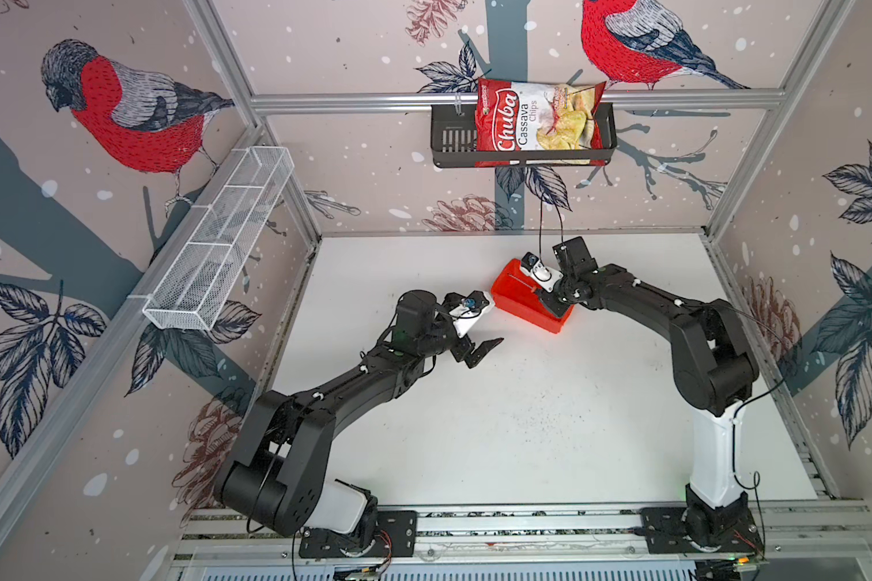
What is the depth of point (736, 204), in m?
1.16
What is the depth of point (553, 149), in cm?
89.8
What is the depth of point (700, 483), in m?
0.65
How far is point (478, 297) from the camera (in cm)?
74.4
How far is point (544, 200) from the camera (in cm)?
120.7
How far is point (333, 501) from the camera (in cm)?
56.5
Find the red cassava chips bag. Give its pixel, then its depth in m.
(512, 114), 0.891 m
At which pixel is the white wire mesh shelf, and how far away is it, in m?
(234, 217), 0.837 m
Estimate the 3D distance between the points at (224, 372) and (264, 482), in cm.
57.7
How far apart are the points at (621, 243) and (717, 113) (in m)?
0.42
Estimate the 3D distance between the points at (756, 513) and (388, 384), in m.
0.70
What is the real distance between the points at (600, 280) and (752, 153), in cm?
64.4
